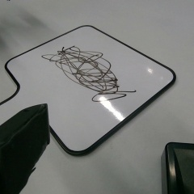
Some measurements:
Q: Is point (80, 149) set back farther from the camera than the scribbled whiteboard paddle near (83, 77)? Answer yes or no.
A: no
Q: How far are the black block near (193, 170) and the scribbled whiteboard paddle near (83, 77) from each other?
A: 164 millimeters
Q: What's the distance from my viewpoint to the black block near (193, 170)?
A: 120 millimeters
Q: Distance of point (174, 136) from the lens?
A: 166 millimeters
